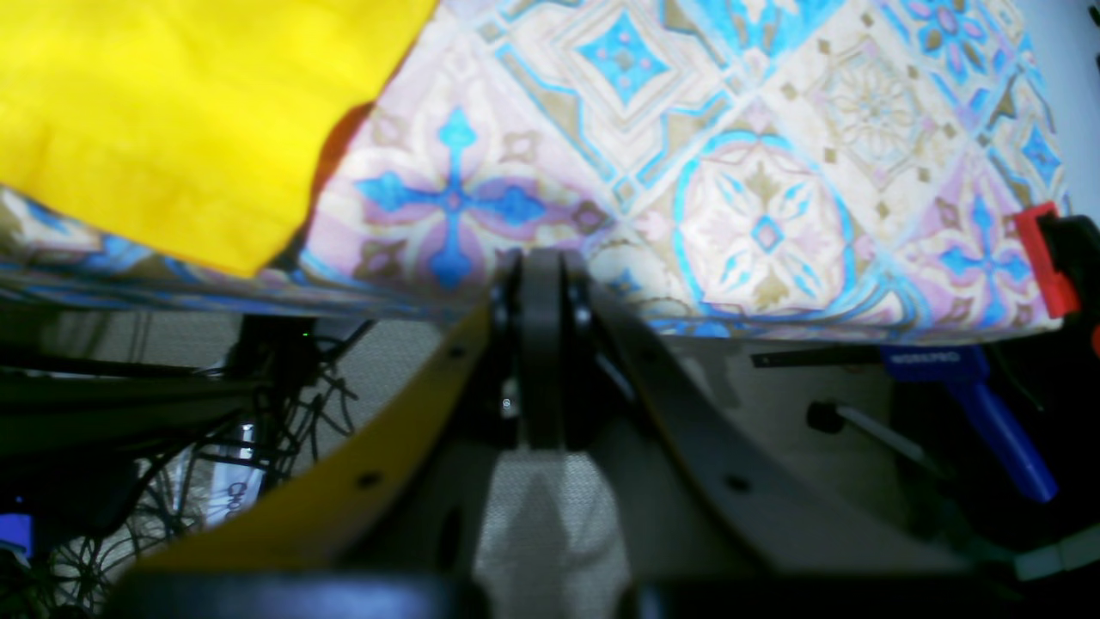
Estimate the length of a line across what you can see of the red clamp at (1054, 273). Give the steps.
Actual size ~ 5.8 cm
Endpoints: (1032, 207), (1068, 314)
Apparent size = sqrt((1068 - 1032)**2 + (314 - 207)**2) = 113 px
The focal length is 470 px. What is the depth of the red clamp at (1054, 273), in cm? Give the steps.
Distance = focal length * actual size / apparent size = 470 * 5.8 / 113 = 24.1 cm
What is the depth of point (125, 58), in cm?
13.2
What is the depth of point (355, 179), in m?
0.150
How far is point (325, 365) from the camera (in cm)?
81.2
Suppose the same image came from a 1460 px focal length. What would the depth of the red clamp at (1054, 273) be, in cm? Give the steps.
Distance = focal length * actual size / apparent size = 1460 * 5.8 / 113 = 74.9 cm
